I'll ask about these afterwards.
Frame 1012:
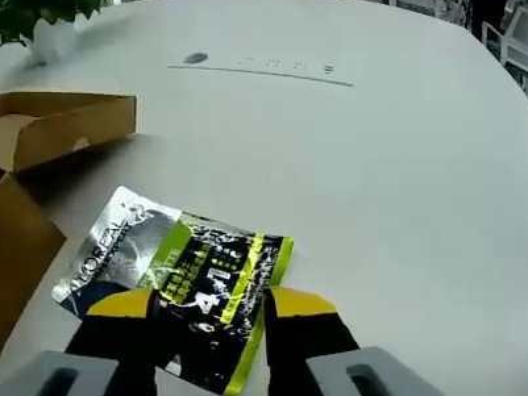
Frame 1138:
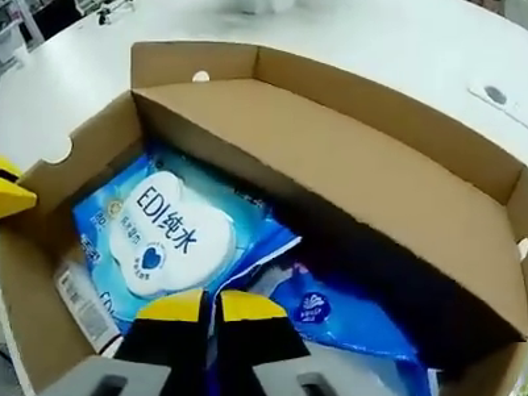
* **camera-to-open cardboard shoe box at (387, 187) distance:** 134 millimetres
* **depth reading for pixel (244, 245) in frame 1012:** 205 millimetres
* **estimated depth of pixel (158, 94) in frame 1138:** 185 millimetres
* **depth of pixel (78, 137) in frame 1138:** 169 millimetres
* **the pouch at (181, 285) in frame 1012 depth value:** 183 millimetres
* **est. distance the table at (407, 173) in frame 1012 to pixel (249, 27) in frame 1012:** 442 millimetres
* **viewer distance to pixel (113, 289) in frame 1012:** 177 millimetres
